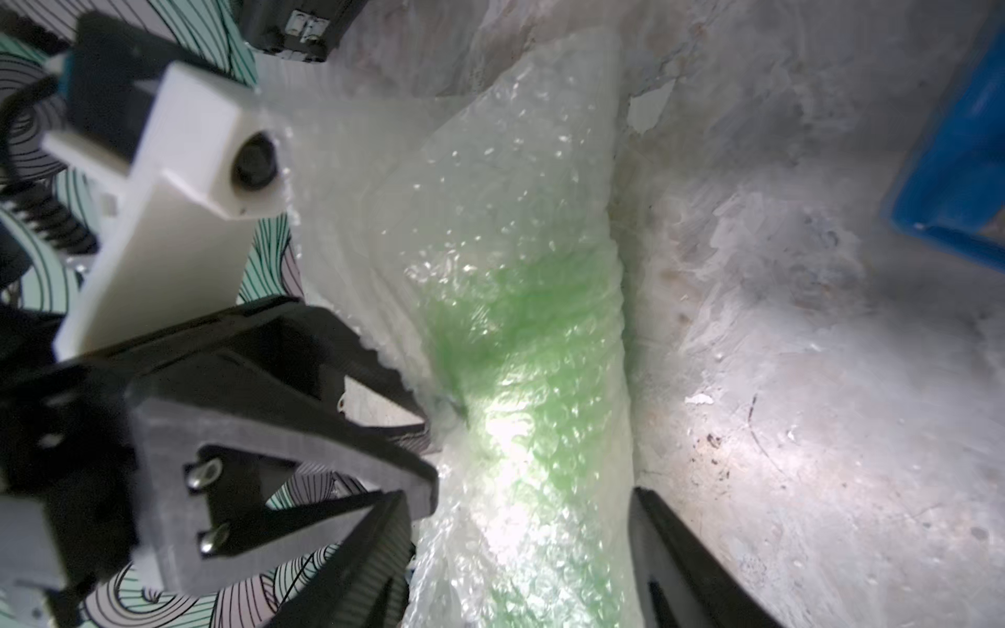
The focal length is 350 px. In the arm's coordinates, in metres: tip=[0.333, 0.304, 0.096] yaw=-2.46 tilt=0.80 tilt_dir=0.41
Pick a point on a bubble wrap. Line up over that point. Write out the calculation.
Bubble wrap: at (476, 236)
Spot straight below the gripper: (657, 392)
Offset right in the image ≈ -0.042 m
Offset up in the image ≈ 0.065 m
Image right, in the arm's axes = (cos(yaw), sin(yaw)) = (cos(-2.46), sin(-2.46)) = (-0.777, -0.630)
Image up, in the arm's axes = (-sin(yaw), cos(yaw)) = (0.630, -0.777)
Move = offset right * image right + offset up * image up = -0.042 * (-0.777, -0.630) + 0.065 * (0.630, -0.777) = (0.074, -0.024) m
Target = tip + move = (0.333, 0.304) + (0.074, -0.024) = (0.407, 0.280) m
Distance to move = sqrt(0.074^2 + (-0.024)^2) = 0.078 m
Lined up to begin with (within 0.02 m)? 0.078 >= 0.02, so no
